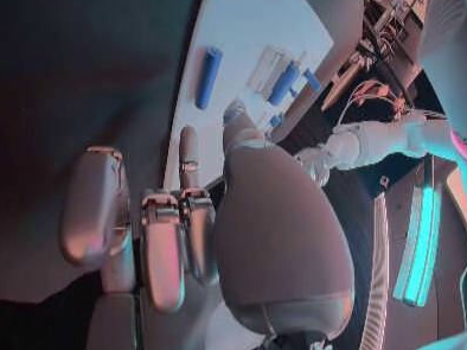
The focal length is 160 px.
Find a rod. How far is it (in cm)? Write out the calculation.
Location: (210, 76)
Opposite edges: (198, 107), (216, 48)
Size in pixels = √((216 − 198)² + (107 − 48)²) = 62 px
Physical size ≈ 4.9 cm
Distance from the camera = focal length × physical size ÷ size in pixels = 160 × 4.9 ÷ 62 = 12.6 cm
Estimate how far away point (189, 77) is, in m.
0.133
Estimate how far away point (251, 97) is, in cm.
23.4
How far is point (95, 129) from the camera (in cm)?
10.6
